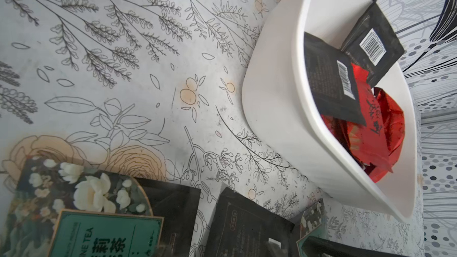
Measured only along the gripper's pointing direction, how far away from the fingertips is the white storage box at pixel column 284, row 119 in millimetres? 50mm
Give the lateral move that would center the gripper on the white storage box. Give it in millimetres. right: 46mm
Measure the gap from the fingertips to the black barcoded tea bag at pixel column 372, row 47. Give it in millimetres. 239mm
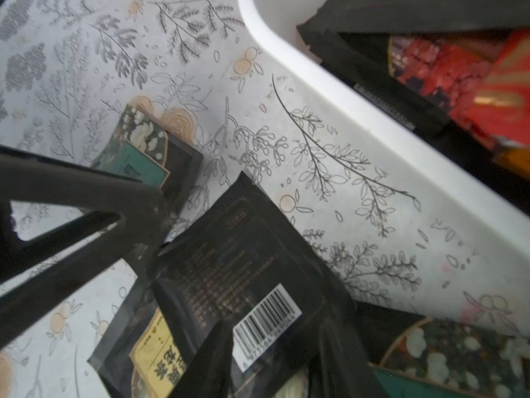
Measured only along the gripper's pointing direction, how far away from the fingertips is the barcoded black bag at pixel column 239, row 270 in millimetres? 34mm
Give the lateral move that would center the gripper on the barcoded black bag at pixel column 239, row 270. Give it in millimetres. left: 20mm
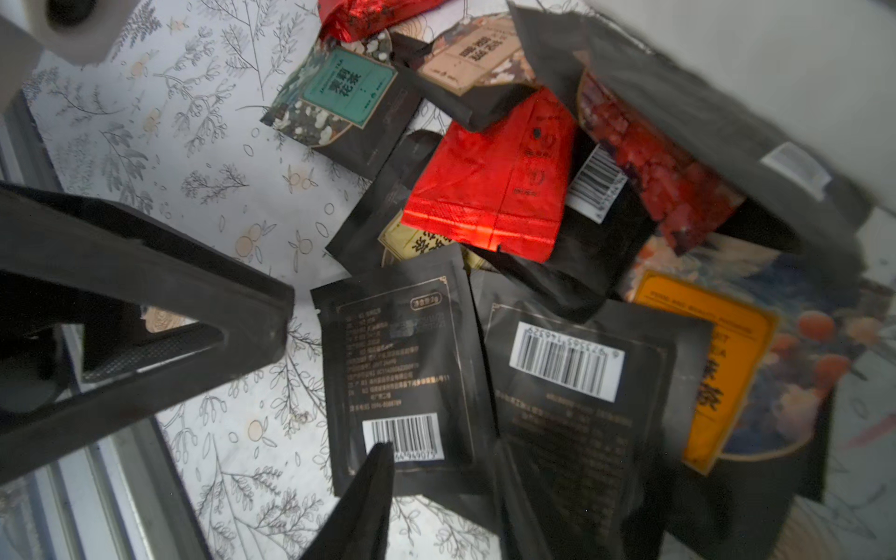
Measured only along the gripper's pointing direction, how far away from the fingertips is the red-labelled tea bag at pixel column 490, row 189 in millimetres? 48mm
Give the lateral move that would center the gripper on the red-labelled tea bag at pixel column 490, row 189. Give it in millimetres. right: 15mm
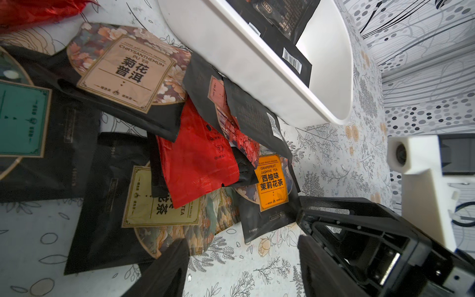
Measured only along the gripper's pointing direction, how far away from the fingertips is the red sachet at pixel column 200, row 167 in millimetres? 33mm
Give the lateral move that would center the gripper on the red sachet at pixel column 200, row 167. Give it in millimetres. left: 27mm
